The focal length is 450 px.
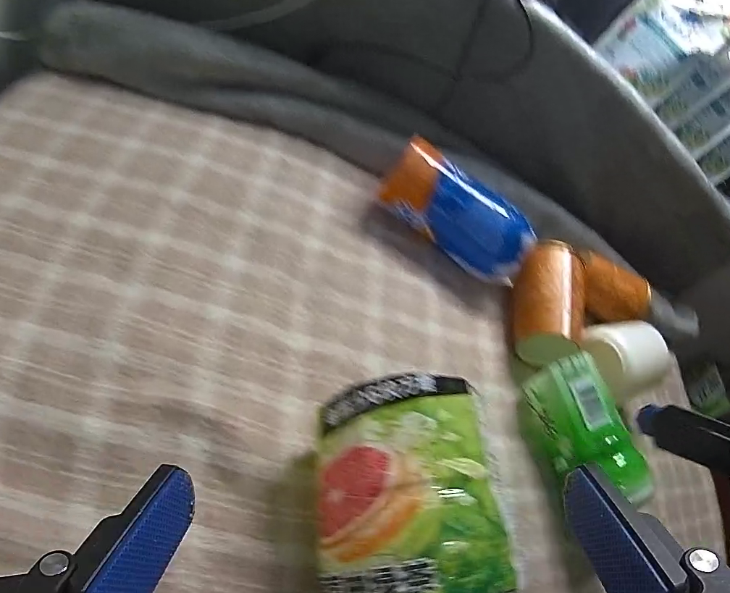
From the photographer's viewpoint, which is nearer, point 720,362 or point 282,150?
point 282,150

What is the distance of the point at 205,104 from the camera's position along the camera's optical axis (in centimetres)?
31.1

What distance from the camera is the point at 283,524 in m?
0.184

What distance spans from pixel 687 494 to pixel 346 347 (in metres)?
0.438

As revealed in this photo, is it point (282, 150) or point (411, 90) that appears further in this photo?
point (411, 90)

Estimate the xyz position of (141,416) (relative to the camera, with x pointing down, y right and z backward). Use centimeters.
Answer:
(5.2, -10.1, -17.7)

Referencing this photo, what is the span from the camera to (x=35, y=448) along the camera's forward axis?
0.143m

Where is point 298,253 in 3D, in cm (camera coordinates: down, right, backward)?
(-2.8, -4.3, -28.5)

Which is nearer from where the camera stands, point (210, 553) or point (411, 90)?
point (210, 553)

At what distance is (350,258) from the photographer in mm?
307

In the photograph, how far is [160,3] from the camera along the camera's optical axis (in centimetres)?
28.8

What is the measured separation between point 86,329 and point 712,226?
652 mm

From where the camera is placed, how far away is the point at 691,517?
35.4 cm

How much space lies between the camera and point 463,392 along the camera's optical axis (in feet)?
0.577

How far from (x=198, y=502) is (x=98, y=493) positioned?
45mm

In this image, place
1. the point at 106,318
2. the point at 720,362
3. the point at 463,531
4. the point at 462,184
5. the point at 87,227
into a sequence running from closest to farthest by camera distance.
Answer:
the point at 463,531 → the point at 106,318 → the point at 87,227 → the point at 462,184 → the point at 720,362

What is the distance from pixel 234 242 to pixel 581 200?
375 mm

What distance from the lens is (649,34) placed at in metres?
0.392

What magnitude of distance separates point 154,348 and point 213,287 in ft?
0.169

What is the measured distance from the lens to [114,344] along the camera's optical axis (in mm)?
189

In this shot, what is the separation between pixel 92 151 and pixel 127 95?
0.243 feet

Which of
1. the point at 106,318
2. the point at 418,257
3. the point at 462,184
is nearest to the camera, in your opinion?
the point at 106,318

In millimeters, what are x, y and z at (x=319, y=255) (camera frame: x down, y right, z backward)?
(-27, -30, -293)
